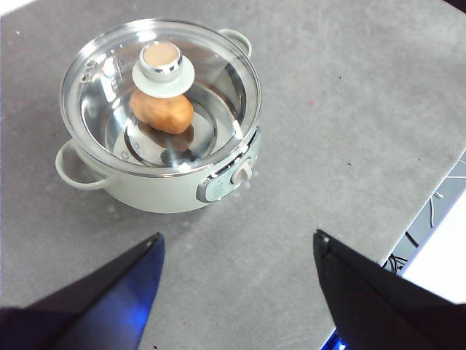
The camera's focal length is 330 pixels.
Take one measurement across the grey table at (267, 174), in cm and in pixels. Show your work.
Actual size ≈ 69.4 cm
Edges: (4, 174), (445, 174)
Size in the image = 445 - 4 = 441 px
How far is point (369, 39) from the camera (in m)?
0.680
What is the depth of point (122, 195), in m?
0.419
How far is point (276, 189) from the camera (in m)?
0.517
